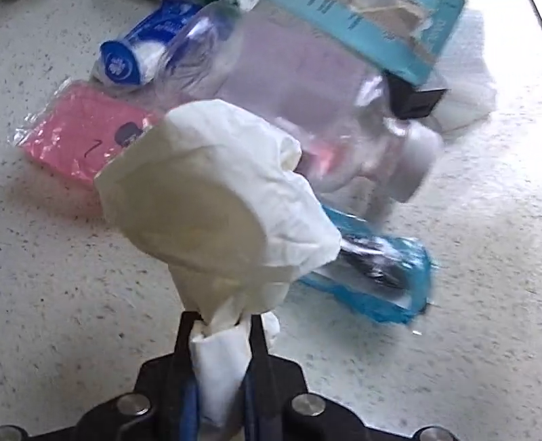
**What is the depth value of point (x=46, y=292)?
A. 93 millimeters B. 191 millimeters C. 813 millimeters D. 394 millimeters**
B

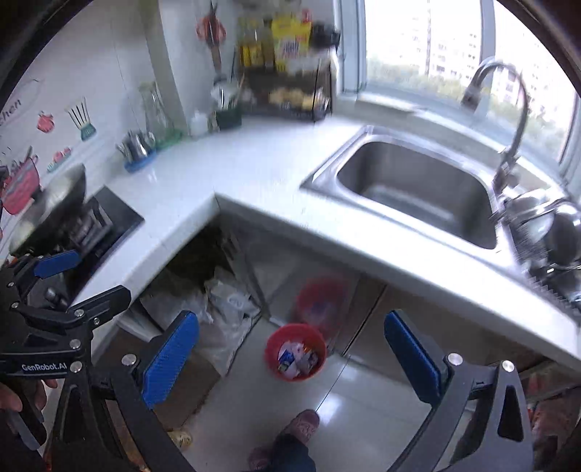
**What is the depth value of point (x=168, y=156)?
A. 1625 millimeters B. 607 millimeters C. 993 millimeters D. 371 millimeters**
B

